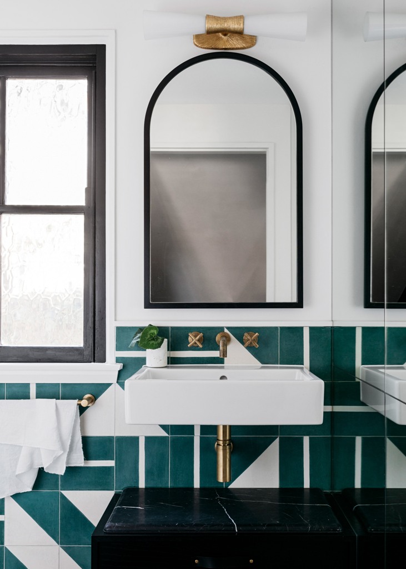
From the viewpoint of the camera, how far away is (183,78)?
5.60ft

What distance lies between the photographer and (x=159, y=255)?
67.1 inches

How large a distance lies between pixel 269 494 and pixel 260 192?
112cm

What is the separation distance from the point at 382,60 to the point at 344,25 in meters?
0.49

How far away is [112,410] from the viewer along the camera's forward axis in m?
1.70

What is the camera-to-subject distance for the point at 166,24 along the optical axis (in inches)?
64.7

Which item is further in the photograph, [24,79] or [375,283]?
[24,79]

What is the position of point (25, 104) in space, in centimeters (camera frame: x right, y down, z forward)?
(-72, -73, 180)

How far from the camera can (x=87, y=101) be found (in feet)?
5.89

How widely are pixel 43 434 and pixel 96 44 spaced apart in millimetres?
1503

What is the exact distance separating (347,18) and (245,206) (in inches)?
28.2

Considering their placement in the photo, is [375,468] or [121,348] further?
[121,348]

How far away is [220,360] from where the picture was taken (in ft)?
5.57

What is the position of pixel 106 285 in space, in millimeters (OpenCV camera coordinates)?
(-373, 5, 1723)

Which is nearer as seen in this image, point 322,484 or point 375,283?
point 375,283

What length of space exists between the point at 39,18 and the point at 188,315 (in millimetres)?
1293

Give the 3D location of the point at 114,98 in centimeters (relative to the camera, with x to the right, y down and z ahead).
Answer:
(-34, -72, 172)

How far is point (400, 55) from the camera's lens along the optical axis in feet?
3.46

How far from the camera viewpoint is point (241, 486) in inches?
66.4

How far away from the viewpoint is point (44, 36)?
1.73 metres

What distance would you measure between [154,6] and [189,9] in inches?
5.5
